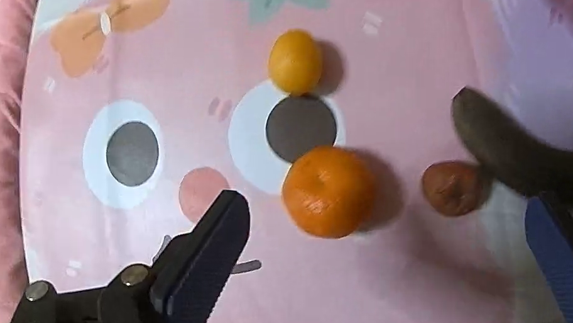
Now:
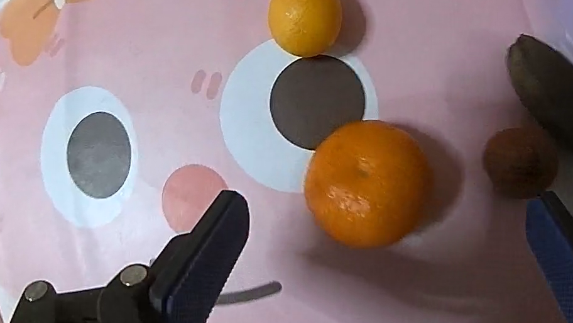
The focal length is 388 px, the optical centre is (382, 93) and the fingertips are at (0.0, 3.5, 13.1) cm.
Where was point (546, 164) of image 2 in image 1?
[468, 191]
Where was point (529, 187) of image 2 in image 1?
[454, 208]
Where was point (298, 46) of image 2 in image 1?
[287, 87]
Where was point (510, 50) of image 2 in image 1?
[454, 100]
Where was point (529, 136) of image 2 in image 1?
[457, 168]
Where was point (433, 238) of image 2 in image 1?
[377, 238]
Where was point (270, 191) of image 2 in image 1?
[261, 193]
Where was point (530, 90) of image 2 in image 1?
[466, 133]
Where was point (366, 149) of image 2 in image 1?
[326, 166]
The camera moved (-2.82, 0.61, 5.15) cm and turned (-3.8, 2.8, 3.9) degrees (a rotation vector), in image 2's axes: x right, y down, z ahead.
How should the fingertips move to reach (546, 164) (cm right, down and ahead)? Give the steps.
In image 1: (468, 191)
Lens distortion: too large to triangulate
Depth: about 14.3 cm
Right of the camera: about 6.5 cm
Down from the camera: about 2.8 cm
Offset = (right, down, depth) - fingertips = (6.5, 2.8, 14.3) - (0.0, 3.5, 13.1) = (6.5, -0.7, 1.2) cm
Between the fingers? no
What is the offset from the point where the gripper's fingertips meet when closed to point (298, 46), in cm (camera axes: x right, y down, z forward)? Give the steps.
In image 1: (287, 87)
Lens distortion: small
Corrected for the turn = (287, 87) rotated by (3.8, -2.8, -3.9) degrees = (265, 68)
Shift in x = 265 - 298 = -33 px
Pixels from centre = 265 - 382 = -117 px
Depth = (focal length * move right - pixels from centre * move ahead) / shift = (388 * (-2.82) - (-117) * 5.15) / (-33) = (-1094.16 - (-602.55)) / (-33) = -491.61 / (-33) = 14.9 cm
Right of the camera = (x - centre x) * depth / focal length = (298 - 382) * 14.9 / 388 = -3.2 cm
Down from the camera = (y - centre y) * depth / focal length = (46 - 93) * 14.9 / 388 = -1.8 cm
Offset = (right, down, depth) - fingertips = (-3.2, -1.8, 14.9) - (0.0, 3.5, 13.1) = (-3.2, -5.3, 1.8) cm
Between the fingers? no
